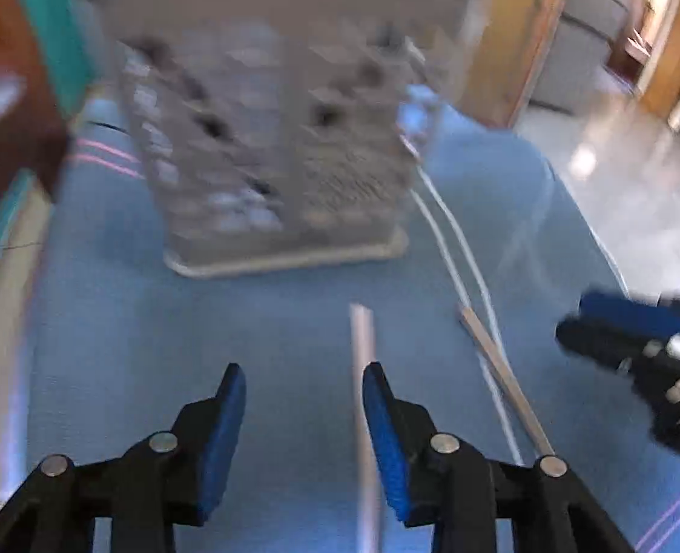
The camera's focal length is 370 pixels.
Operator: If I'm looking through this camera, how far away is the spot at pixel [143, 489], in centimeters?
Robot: 6 centimeters
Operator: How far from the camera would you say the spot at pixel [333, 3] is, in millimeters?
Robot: 85 millimeters
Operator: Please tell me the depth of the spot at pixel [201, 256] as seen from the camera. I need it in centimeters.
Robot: 16 centimeters
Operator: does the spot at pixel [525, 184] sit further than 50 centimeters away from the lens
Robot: nope
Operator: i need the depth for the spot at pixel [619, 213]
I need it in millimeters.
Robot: 1159 millimeters
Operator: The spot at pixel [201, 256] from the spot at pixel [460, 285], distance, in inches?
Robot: 5 inches
